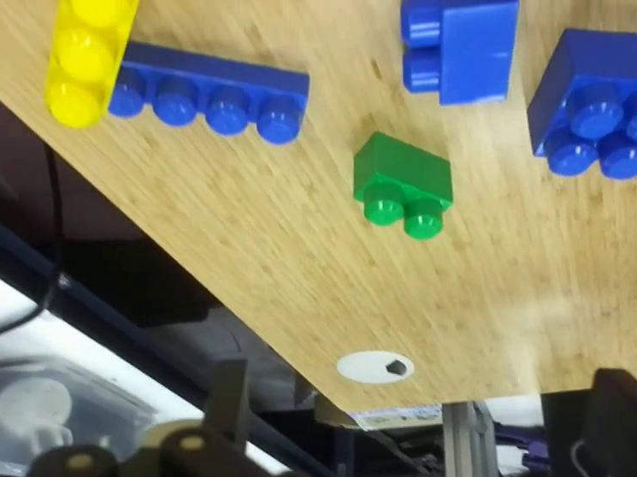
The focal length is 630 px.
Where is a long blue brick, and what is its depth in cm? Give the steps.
Position in the image: (456, 31)
Opposite edges: (404, 52), (512, 52)
Apparent size = 512 - 404 = 108 px
Actual size ≈ 5.7 cm
Depth = focal length * actual size / apparent size = 630 * 5.7 / 108 = 33.2 cm
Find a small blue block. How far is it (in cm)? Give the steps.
Position in the image: (243, 92)
Opposite edges: (205, 118), (217, 57)
Apparent size = sqrt((217 - 205)^2 + (118 - 57)^2) = 62 px
Actual size ≈ 3.8 cm
Depth = focal length * actual size / apparent size = 630 * 3.8 / 62 = 38.6 cm
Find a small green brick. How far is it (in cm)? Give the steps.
Position in the image: (402, 176)
Opposite edges: (354, 169), (448, 206)
Apparent size = sqrt((448 - 354)^2 + (206 - 169)^2) = 101 px
Actual size ≈ 7.0 cm
Depth = focal length * actual size / apparent size = 630 * 7.0 / 101 = 43.7 cm
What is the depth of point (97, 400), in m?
0.82
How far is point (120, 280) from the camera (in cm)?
110.5
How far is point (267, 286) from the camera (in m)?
0.62
